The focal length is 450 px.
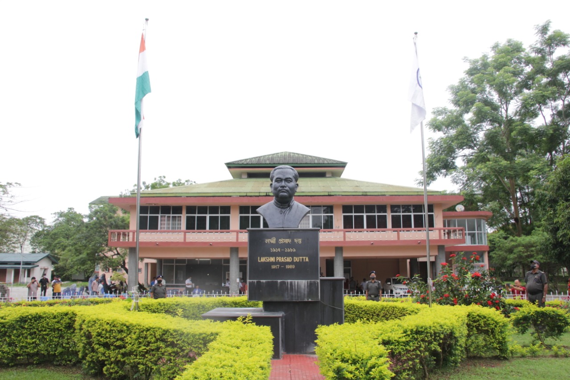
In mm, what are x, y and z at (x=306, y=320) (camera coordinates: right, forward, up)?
(398, 8484, -2455)

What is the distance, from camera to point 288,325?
845 centimetres

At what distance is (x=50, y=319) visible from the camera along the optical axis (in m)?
7.86

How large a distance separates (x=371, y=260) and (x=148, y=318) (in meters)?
24.2

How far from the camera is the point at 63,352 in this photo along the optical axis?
7.77m

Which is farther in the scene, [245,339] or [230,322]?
[230,322]

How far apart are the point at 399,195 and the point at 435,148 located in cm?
1093

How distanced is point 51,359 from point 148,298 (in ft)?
16.7

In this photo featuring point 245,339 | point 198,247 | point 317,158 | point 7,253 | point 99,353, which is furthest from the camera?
point 7,253

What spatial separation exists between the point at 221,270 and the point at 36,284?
1153 centimetres

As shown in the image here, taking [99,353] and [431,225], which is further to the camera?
[431,225]

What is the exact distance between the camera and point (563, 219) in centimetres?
1991

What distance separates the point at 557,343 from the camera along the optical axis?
8.87m

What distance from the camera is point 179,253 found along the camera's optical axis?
2489 cm

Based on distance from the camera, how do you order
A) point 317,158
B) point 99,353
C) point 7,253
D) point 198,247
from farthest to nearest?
point 7,253
point 317,158
point 198,247
point 99,353

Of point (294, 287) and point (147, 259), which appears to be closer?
point (294, 287)

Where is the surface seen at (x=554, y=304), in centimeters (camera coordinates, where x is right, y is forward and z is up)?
(763, 1276, -324)

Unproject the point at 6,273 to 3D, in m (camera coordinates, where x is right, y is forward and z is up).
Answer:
(-28.28, 45.78, -8.45)

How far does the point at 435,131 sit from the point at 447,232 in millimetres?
12066

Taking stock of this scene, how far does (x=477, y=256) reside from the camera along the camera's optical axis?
11172 mm

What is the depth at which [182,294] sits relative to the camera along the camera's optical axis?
82.2 ft

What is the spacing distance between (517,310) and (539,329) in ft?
2.41

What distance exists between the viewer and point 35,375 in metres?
7.04
